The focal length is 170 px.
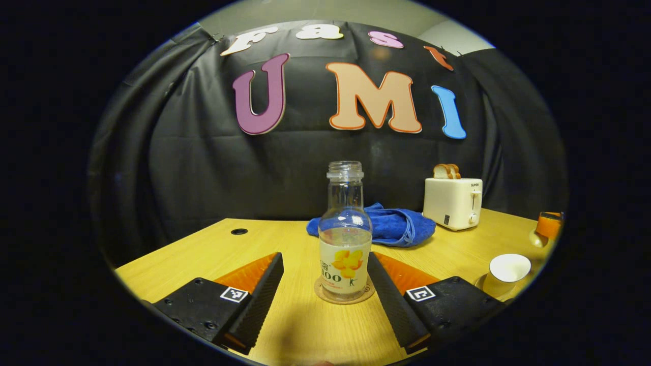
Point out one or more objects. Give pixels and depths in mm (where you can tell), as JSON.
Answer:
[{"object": "white teacup", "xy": [506, 269]}, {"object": "round coaster", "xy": [345, 296], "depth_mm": 152}, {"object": "clear water bottle", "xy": [346, 234]}]

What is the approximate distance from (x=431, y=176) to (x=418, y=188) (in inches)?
2.95

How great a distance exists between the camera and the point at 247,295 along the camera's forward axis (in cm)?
6.6

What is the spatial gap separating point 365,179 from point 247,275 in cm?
48.1

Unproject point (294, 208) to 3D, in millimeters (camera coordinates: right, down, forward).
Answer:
(-105, 80, 535)

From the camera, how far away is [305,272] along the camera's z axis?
0.763 feet

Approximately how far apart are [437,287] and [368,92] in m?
0.606

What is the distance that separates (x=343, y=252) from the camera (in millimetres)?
141

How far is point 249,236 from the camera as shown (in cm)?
38.4

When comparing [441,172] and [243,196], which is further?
[243,196]

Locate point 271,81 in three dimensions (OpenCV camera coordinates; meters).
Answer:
(-0.188, -0.416, 0.430)

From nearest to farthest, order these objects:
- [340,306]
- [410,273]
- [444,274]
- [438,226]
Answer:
[410,273] → [340,306] → [444,274] → [438,226]

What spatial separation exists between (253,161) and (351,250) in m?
0.476

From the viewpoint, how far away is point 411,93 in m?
0.470

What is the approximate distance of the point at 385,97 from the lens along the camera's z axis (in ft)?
1.544

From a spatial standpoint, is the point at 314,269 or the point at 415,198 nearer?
the point at 314,269

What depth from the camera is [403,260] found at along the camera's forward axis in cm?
24.5

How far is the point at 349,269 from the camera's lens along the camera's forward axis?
0.472ft
